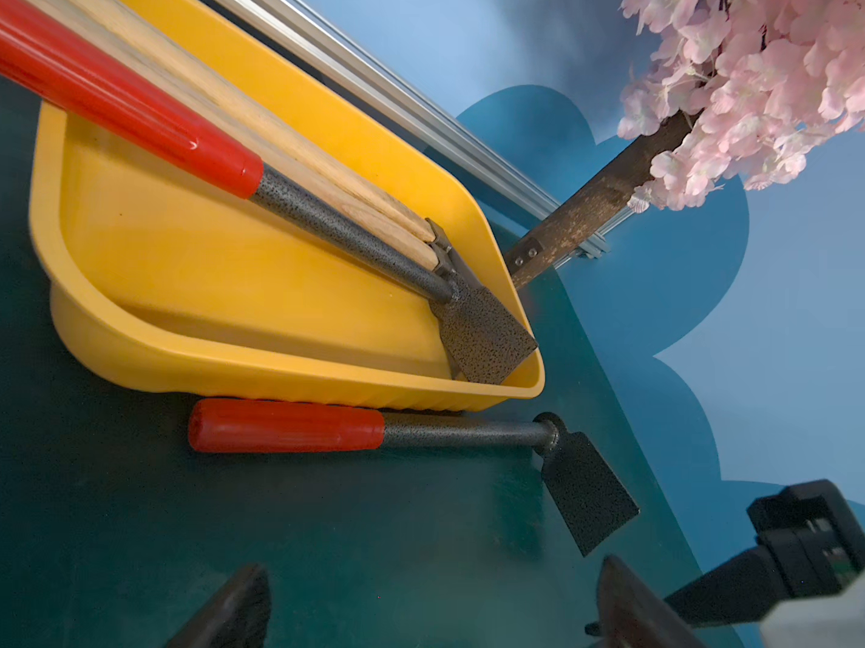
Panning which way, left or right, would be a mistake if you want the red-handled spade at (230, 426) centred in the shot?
Right.

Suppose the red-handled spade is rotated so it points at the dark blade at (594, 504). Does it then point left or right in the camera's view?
Right.

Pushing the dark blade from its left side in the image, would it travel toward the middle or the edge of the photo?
The edge.

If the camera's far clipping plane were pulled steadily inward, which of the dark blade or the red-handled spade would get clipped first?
The dark blade.

